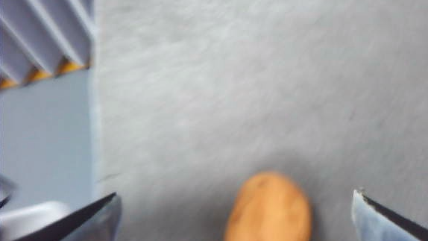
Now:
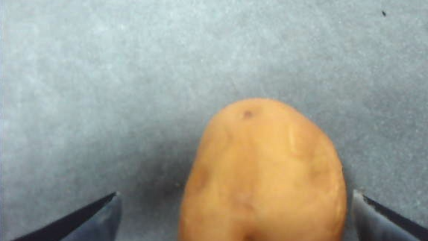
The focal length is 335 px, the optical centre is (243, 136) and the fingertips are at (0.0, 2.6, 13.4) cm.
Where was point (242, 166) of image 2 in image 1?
[256, 211]
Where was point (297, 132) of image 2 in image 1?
[284, 195]
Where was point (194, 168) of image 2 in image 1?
[231, 213]
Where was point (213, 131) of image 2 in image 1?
[243, 193]
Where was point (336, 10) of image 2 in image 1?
[321, 115]
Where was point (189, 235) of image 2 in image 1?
out of view
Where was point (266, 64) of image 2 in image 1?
[277, 148]
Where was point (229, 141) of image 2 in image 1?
[250, 199]
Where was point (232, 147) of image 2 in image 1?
[251, 202]
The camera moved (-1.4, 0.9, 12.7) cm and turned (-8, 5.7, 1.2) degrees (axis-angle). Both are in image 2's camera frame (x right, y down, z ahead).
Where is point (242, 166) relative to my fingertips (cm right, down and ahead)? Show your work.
Match in image 1: (256, 211)
Lens distortion: small, but the point shifts too little to triangulate reliably
Estimated depth: about 11.4 cm
Right of the camera = (x - centre x) * depth / focal length = (242 - 243) * 11.4 / 335 = 0.0 cm
Down from the camera = (y - centre y) * depth / focal length = (166 - 136) * 11.4 / 335 = 1.0 cm
Offset = (right, down, depth) - fingertips = (0.0, 1.0, 11.4) - (0.0, 2.6, 13.4) = (0.0, -1.6, -2.0) cm
Would the fingertips close on that exact spot? no
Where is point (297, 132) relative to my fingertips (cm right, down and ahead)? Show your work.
Match in image 1: (284, 195)
Lens distortion: small
With the camera's turn undone = (284, 195) rotated by (8, -5.7, -1.2) degrees = (251, 147)
Shift in x = 251 - 297 = -46 px
Pixels from centre = 251 - 243 = 8 px
Depth = (focal length * move right - pixels from centre * move ahead) / shift = (335 * (-1.4) - 8 * 12.7) / (-46) = (-469 - 101.6) / (-46) = -570.6 / (-46) = 12.4 cm
Right of the camera = (x - centre x) * depth / focal length = (297 - 243) * 12.4 / 335 = 2.0 cm
Down from the camera = (y - centre y) * depth / focal length = (132 - 136) * 12.4 / 335 = -0.1 cm
Offset = (right, down, depth) - fingertips = (2.0, -0.1, 12.4) - (0.0, 2.6, 13.4) = (2.0, -2.7, -1.0) cm
Would the fingertips close on that exact spot? no
